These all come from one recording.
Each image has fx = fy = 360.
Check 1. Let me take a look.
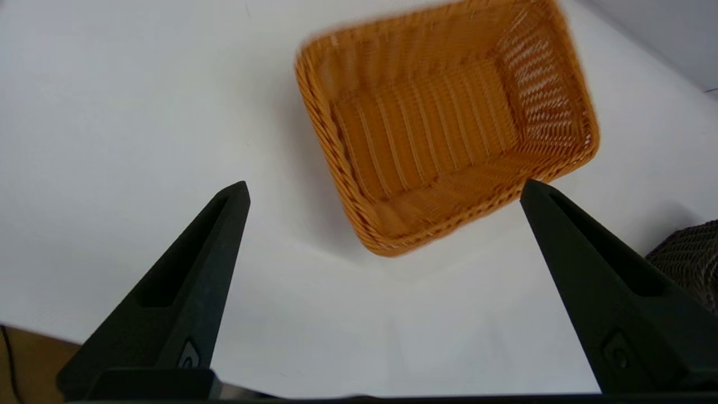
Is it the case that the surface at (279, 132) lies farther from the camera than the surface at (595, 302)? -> Yes.
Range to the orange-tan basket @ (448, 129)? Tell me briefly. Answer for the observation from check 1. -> The orange-tan basket @ (448, 129) is at a depth of 42.1 cm.
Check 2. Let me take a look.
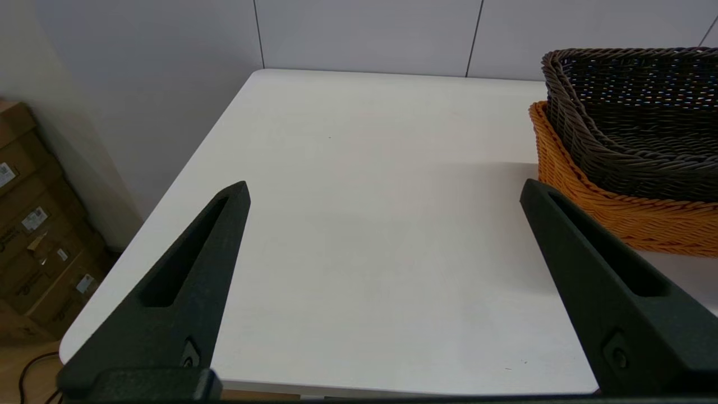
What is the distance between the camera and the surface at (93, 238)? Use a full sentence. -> The z-distance from the camera to the surface at (93, 238) is 108.0 cm.
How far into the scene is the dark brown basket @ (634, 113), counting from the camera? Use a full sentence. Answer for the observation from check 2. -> In camera coordinates, the dark brown basket @ (634, 113) has a depth of 47.4 cm.
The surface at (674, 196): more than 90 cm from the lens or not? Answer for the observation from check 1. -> No.
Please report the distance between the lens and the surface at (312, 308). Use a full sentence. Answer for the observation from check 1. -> By my estimate, the surface at (312, 308) is 37.5 cm from the camera.
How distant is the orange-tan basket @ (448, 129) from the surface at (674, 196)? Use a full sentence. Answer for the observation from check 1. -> distance from the surface at (674, 196) to the orange-tan basket @ (448, 129) is roughly 40.2 cm
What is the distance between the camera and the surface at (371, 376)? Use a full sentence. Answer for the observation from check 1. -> The camera is separated from the surface at (371, 376) by 39.3 cm.
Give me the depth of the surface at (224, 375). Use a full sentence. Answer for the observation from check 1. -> The estimated depth of the surface at (224, 375) from the camera is 34.7 cm.
